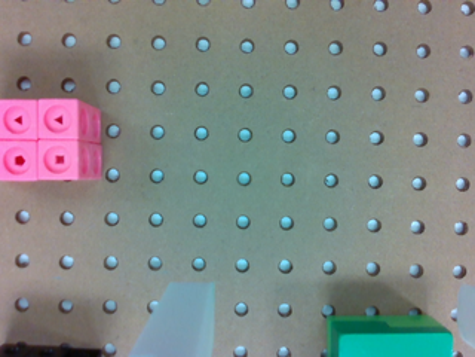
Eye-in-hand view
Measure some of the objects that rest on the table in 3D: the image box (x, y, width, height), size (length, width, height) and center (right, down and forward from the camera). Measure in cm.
1. pink cube block: [39, 98, 62, 45]; [2.1, 1.9, 3.8]; [-8.7, -2.9, 24.5] cm
2. pink cube block: [37, 140, 65, 40]; [2.2, 2.0, 3.7]; [-8.8, -1.0, 24.6] cm

